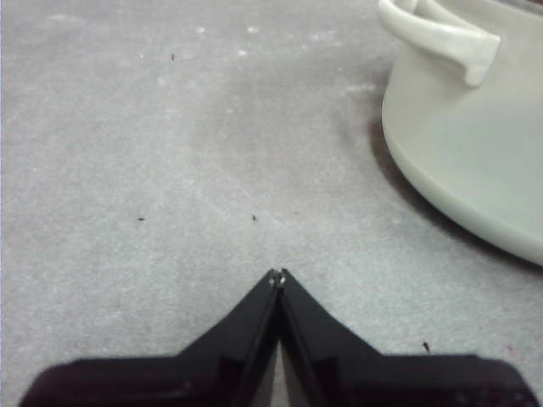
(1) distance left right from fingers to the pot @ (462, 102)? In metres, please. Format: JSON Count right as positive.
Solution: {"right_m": 0.093}
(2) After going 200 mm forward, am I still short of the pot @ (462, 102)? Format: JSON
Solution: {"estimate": false}
